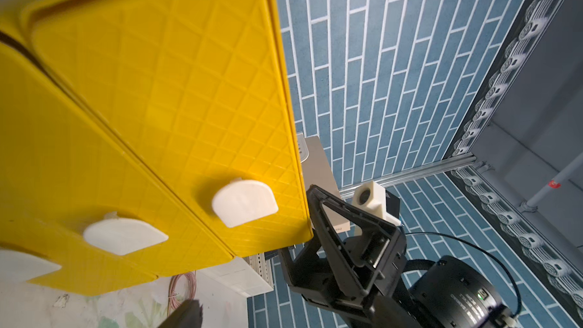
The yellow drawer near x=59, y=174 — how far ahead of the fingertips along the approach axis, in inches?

1.0

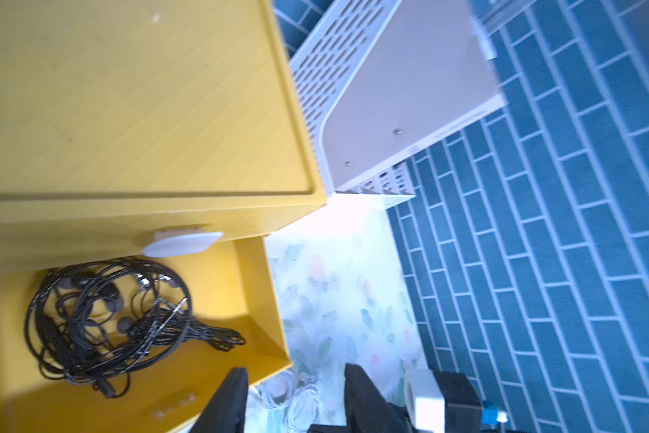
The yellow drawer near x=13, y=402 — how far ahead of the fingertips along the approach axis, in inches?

1.2

